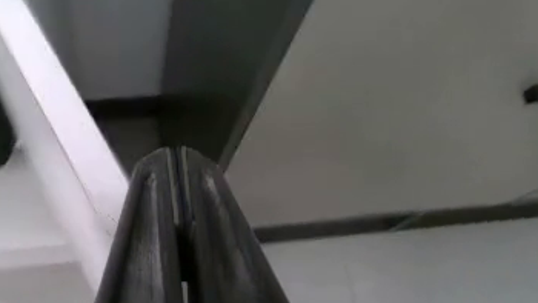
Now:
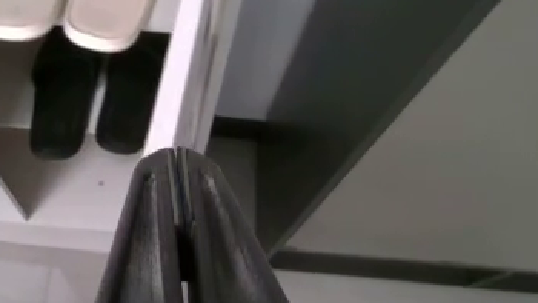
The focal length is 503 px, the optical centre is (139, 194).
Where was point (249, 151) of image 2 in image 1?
[152, 131]
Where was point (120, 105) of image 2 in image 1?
out of view
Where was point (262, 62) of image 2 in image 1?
[139, 34]
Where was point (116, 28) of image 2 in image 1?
out of view
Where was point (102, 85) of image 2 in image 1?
out of view
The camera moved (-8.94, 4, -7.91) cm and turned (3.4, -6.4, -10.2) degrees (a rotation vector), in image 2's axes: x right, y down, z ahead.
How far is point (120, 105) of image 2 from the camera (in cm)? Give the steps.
Same point in image 1: out of view, so can't triangulate
Depth by eye ≈ 72.0 cm
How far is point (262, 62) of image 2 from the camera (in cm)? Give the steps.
Same point in image 1: (139, 34)
Lens distortion: small
With the camera's turn undone = (139, 34) rotated by (-3.4, 6.4, 10.2) degrees = (220, 72)
Shift in x = 220 − 262 = -42 px
Pixels from centre = 220 − 139 = 81 px
Depth = (focal length × move right − pixels from centre × move ahead) / shift = (503 × (-8.94) − 81 × (-7.91)) / (-42) = (-4496.82 − (-640.71)) / (-42) = -3856.11 / (-42) = 91.8 cm
